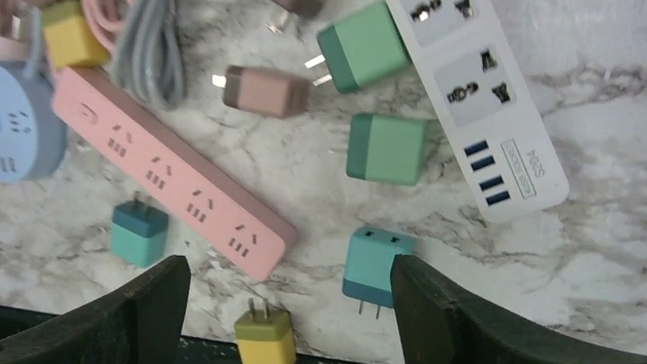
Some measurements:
In a pixel editor, which arrow, right or left, would you hold to drag a marker placed on the yellow cube near (75,50) over to the pink power strip?
a. left
b. right

b

Using only one horizontal arrow key, which one, right or left, walks a crosshair from the yellow cube near (75,50) onto the pink power strip?
a. right
b. left

a

